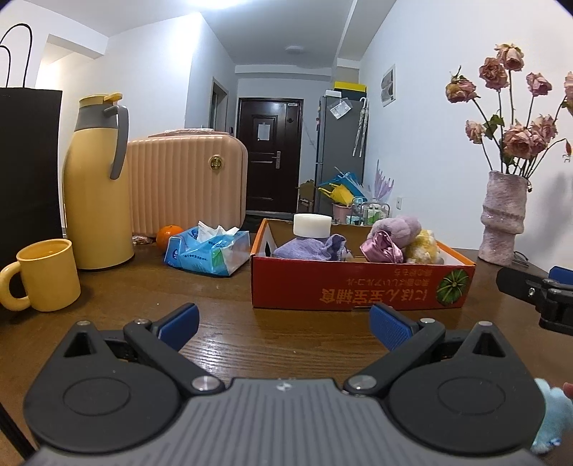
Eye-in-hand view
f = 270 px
To make the centring error on the orange at (162, 246) worse, should the camera be rotated left or right? Answer: right
Moving a pointer leftward across the image, is the white foam cylinder at (309, 225) reached after the blue tissue pack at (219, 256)? Answer: no
Is the white foam cylinder at (309, 225)'s center x pixel coordinate greater than the orange at (162, 246)'s? Answer: yes
